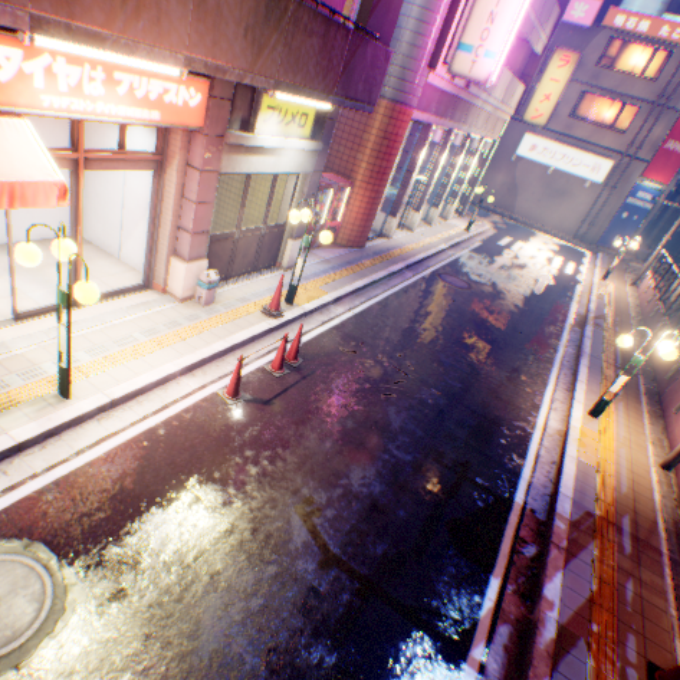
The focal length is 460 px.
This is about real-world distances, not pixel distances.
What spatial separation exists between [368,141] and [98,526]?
1355 cm

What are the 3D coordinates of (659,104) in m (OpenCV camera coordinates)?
(19.69, -14.49, 32.10)

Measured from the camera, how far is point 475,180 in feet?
92.8

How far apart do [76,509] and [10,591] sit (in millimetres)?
1071

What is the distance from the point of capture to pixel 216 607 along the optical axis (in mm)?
4567

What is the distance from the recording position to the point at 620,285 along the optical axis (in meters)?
26.0

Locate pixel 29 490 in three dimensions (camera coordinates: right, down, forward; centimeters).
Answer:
(-365, 177, 495)

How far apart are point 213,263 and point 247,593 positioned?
23.9 ft

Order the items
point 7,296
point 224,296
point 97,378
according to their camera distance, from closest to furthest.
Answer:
point 97,378
point 7,296
point 224,296

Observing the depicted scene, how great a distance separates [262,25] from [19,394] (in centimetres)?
621

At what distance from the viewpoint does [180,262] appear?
9.15m

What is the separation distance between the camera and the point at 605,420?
1114cm

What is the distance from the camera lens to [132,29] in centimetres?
520

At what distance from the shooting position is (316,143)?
1117 cm

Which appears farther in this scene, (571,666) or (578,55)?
(578,55)

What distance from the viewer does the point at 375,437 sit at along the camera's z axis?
8040mm

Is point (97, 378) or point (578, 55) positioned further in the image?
point (578, 55)

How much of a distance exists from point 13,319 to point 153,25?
193 inches

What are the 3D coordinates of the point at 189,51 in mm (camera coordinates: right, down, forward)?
(-1931, -3606, 5969)

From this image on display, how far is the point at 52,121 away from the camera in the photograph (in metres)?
9.01

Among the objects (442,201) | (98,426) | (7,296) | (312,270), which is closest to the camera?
(98,426)

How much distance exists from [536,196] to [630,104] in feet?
23.3

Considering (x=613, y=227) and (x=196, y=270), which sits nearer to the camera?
(x=196, y=270)
